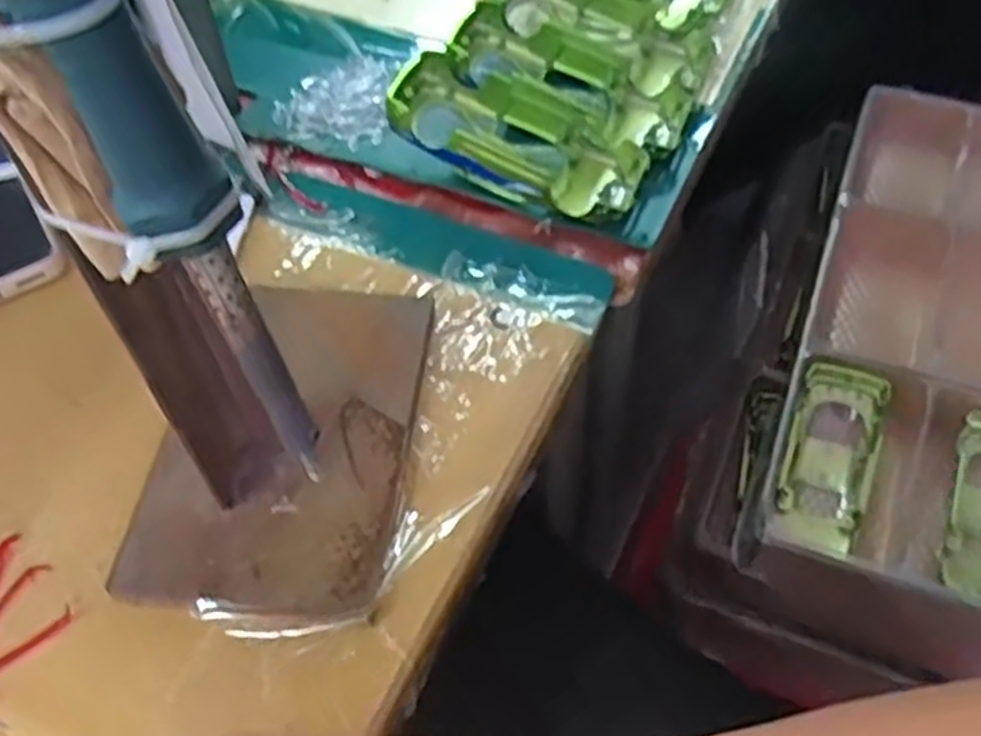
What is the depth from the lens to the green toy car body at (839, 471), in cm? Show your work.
Edges: (854, 367), (807, 548)
Physical size parallel to the image plane ≈ 12.0 cm
Size in the image = √((854 - 807)² + (548 - 367)²) = 187 px
Focal length ≈ 890 px
Distance = focal length × physical size / size in the image = 890 × 12.0 / 187 = 57.1 cm
